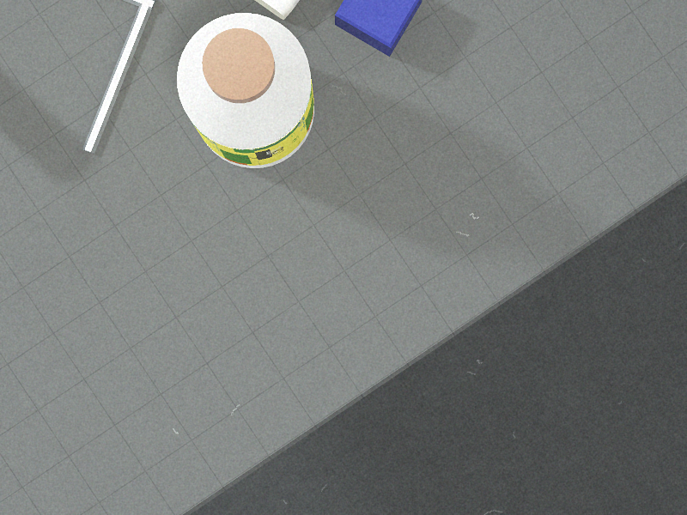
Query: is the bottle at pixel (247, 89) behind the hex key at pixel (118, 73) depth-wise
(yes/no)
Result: No
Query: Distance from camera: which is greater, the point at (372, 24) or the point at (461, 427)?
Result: point at (461, 427)
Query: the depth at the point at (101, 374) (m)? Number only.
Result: 0.986
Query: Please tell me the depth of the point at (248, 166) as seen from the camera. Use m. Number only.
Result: 0.981
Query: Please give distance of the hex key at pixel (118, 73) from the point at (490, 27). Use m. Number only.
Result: 0.184
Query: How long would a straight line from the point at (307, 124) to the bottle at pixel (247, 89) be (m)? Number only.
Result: 0.118
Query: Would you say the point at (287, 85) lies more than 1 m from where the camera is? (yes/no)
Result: No
